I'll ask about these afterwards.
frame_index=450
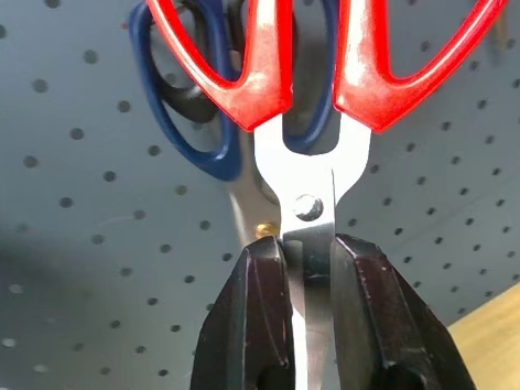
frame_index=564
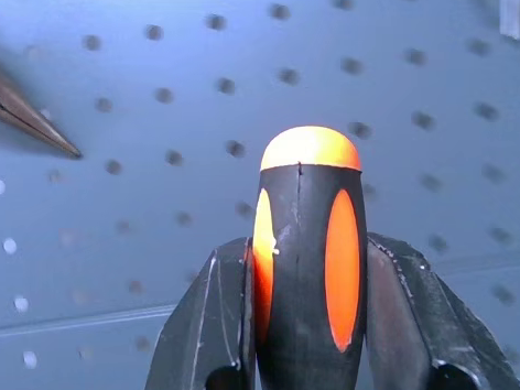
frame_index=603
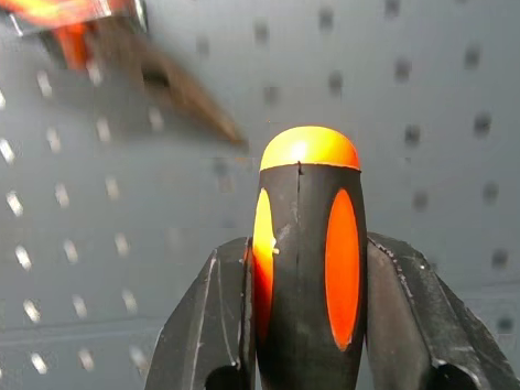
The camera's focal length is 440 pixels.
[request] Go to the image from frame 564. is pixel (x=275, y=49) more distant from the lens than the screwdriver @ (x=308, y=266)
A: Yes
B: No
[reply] A
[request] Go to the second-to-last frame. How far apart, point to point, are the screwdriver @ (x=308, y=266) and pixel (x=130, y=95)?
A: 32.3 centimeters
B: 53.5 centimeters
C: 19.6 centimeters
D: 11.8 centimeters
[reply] D
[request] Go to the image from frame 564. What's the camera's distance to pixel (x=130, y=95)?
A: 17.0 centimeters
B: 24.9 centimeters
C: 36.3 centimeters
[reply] A
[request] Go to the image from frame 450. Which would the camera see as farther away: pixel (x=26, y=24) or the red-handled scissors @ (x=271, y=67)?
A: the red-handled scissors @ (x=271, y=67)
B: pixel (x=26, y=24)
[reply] B
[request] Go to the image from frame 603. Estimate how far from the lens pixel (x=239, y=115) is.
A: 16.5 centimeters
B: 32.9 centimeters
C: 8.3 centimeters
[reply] A
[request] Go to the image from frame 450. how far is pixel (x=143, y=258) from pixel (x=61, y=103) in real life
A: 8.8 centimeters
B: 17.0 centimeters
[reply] A
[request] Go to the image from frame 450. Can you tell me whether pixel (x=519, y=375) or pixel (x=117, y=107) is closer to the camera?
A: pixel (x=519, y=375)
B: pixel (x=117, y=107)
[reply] B
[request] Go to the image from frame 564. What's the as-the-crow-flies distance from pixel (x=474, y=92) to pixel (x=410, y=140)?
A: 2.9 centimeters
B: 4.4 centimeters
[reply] A
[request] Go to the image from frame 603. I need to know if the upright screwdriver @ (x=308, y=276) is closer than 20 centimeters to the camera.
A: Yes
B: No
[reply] A
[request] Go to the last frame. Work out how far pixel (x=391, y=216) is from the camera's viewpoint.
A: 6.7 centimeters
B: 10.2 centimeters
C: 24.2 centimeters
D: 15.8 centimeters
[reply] D
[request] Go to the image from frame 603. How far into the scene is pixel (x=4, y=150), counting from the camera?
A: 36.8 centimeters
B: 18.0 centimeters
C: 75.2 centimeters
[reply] B
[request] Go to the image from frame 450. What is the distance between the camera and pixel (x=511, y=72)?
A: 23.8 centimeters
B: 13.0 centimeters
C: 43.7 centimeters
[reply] A
